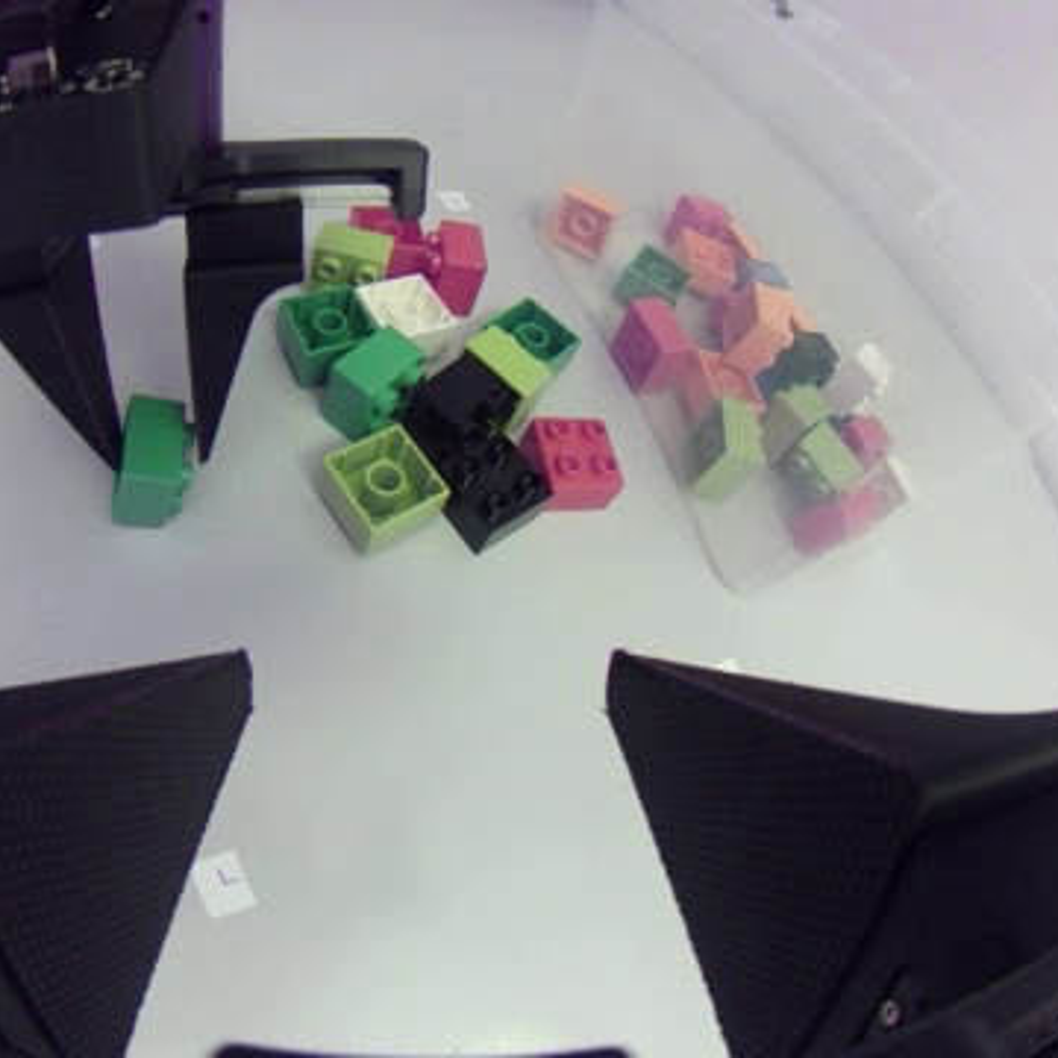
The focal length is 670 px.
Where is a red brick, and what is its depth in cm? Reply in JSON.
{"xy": [574, 465], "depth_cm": 24.8}
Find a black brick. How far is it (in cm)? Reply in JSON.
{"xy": [480, 445], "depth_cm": 24.0}
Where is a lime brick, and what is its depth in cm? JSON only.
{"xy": [380, 483], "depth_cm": 23.0}
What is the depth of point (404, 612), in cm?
22.4
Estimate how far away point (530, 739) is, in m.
0.211
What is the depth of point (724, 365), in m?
0.240
